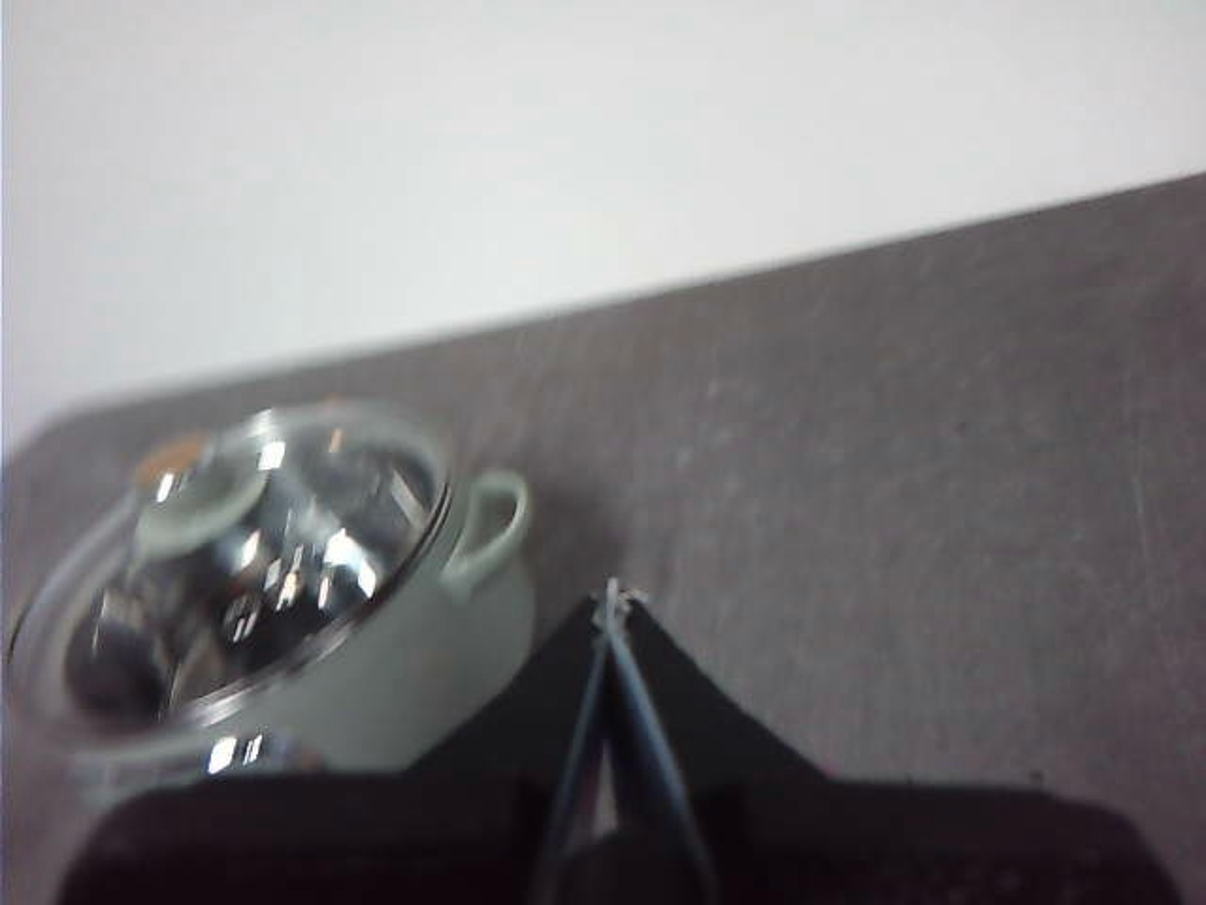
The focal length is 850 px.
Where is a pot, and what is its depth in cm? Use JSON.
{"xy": [298, 598], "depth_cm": 52.3}
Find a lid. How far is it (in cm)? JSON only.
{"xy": [257, 536], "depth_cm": 50.8}
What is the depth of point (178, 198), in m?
0.833
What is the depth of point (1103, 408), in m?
0.516
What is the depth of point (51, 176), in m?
0.833
